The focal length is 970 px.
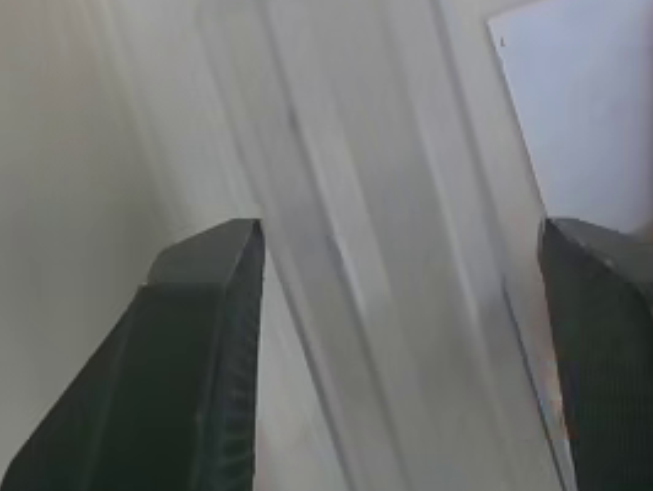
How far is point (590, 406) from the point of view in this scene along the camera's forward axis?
8.5 cm

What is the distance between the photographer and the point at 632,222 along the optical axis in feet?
0.573

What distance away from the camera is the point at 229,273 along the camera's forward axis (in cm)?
8.1

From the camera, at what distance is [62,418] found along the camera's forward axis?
0.069 m

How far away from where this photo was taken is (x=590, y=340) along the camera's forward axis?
0.278 feet

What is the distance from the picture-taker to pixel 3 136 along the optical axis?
0.378 ft

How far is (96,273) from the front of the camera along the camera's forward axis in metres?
0.122

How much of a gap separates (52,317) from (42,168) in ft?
0.060

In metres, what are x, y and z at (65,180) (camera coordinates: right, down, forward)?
(-0.032, -0.008, 0.119)

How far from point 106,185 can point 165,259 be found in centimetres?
4.1

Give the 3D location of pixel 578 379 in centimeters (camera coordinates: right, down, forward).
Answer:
(2.3, 1.2, 8.8)

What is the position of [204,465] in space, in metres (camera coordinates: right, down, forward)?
(-0.008, 0.014, 0.065)

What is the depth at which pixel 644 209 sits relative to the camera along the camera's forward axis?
177 mm

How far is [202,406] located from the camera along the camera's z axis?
0.221 ft
